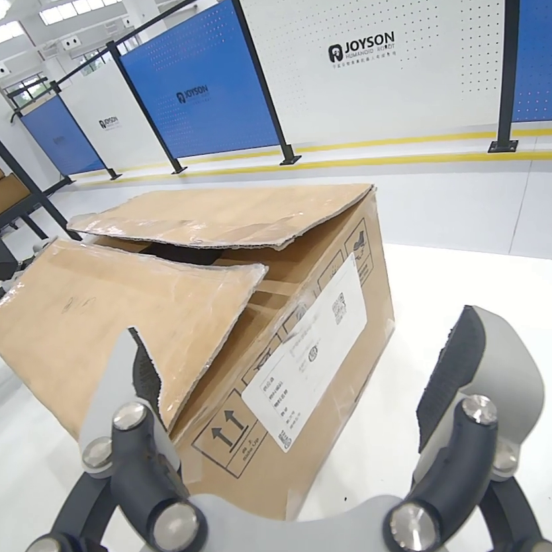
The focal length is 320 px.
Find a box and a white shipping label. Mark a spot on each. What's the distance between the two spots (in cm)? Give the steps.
Box: pixel (294, 282), depth ≈ 19.1 cm
White shipping label: pixel (290, 384), depth ≈ 19.9 cm
Offset in the image plane ≈ 6.2 cm
Depth offset = 19.9 - 19.1 = 0.8 cm
Straight-line distance = sqrt(offset in the image plane^2 + depth offset^2) = sqrt(6.2^2 + 0.8^2) = 6.3 cm
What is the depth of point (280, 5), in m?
1.769
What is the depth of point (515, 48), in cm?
144.7
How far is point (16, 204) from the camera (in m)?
0.781
